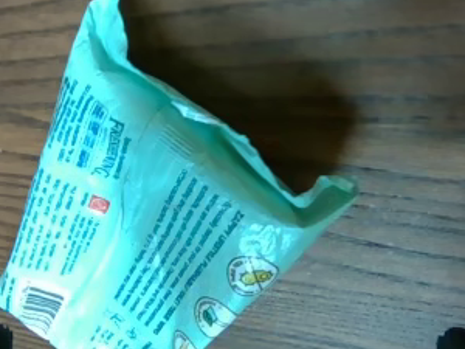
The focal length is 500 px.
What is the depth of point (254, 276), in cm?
11.7
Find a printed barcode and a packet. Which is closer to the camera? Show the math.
Printed barcode: pixel (41, 303), depth: about 16.6 cm
Packet: pixel (165, 228), depth: about 12.8 cm
Comparison: 12.8 < 16.6
Closer: packet
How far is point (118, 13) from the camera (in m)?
0.114
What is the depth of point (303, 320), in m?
0.158
